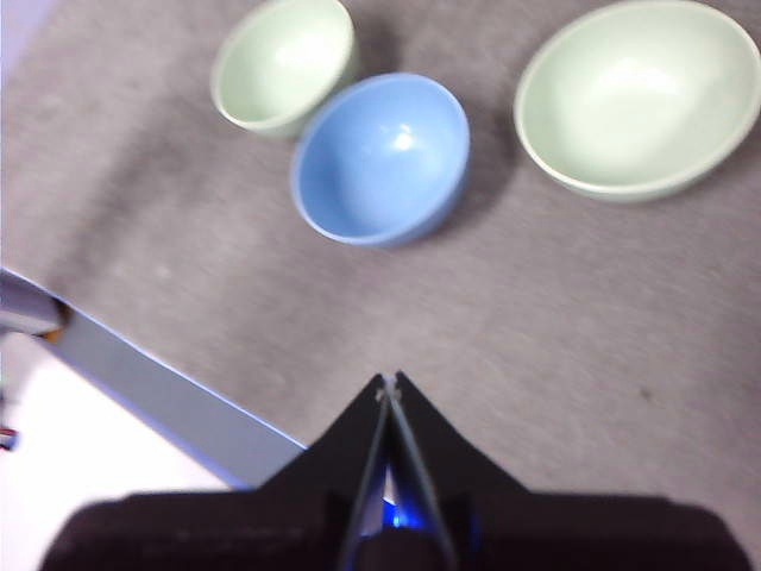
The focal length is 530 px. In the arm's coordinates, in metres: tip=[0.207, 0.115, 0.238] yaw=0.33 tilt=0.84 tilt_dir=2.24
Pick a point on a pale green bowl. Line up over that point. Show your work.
Pale green bowl: at (640, 95)
Spot straight below the gripper: (515, 467)
Offset right in the image ≈ 0.109 m
Offset up in the image ≈ 0.243 m
Image right, in the arm's axes = (cos(yaw), sin(yaw)) = (cos(0.33), sin(0.33)) = (0.946, 0.324)
Image up, in the arm's axes = (-sin(yaw), cos(yaw)) = (-0.324, 0.946)
Move = offset right × image right + offset up × image up = 0.109 × (0.946, 0.324) + 0.243 × (-0.324, 0.946) = (0.024, 0.265) m
New position = tip + move = (0.207, 0.115) + (0.024, 0.265) = (0.231, 0.380) m
Length of the move = √(0.024² + 0.265²) = 0.266 m
Lined up before moving (within 0.02 m)? 0.266 ≥ 0.02, so no
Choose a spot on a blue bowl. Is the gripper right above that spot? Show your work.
Blue bowl: at (382, 157)
Spot straight below the gripper: (515, 467)
Offset right in the image ≈ -0.087 m
Offset up in the image ≈ 0.243 m
Image right, in the arm's axes = (cos(yaw), sin(yaw)) = (cos(0.33), sin(0.33)) = (0.946, 0.324)
Image up, in the arm's axes = (-sin(yaw), cos(yaw)) = (-0.324, 0.946)
Move = offset right × image right + offset up × image up = -0.087 × (0.946, 0.324) + 0.243 × (-0.324, 0.946) = (-0.161, 0.202) m
New position = tip + move = (0.207, 0.115) + (-0.161, 0.202) = (0.046, 0.317) m
Length of the move = √((-0.161)² + 0.202²) = 0.258 m
Lined up (within 0.02 m)? 0.258 ≥ 0.02, so no
